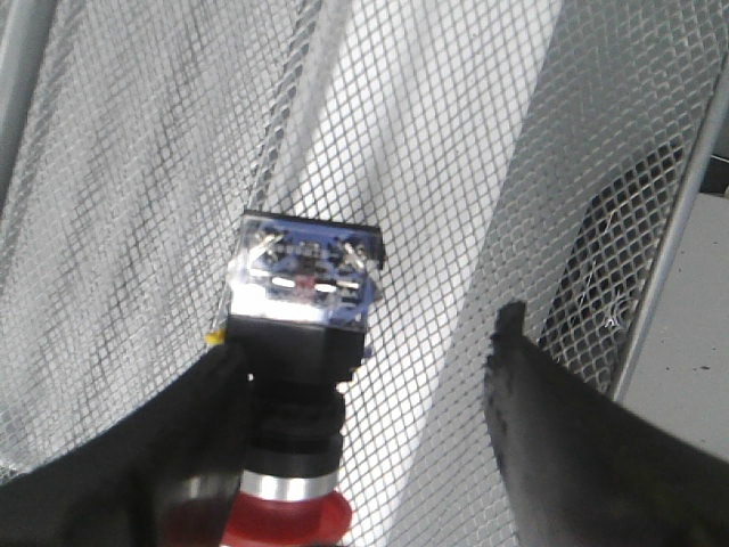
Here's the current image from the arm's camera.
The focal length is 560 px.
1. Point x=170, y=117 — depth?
25.5 cm.
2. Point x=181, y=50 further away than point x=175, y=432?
Yes.
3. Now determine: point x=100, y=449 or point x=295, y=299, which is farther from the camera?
Point x=295, y=299.
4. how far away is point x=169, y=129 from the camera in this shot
25.6 cm.
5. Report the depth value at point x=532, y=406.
9.3 cm.
